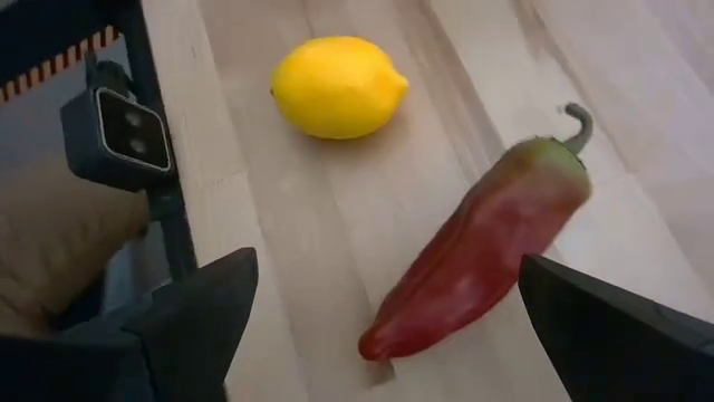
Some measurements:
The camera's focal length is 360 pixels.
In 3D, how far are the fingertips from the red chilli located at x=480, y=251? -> 2.2 inches
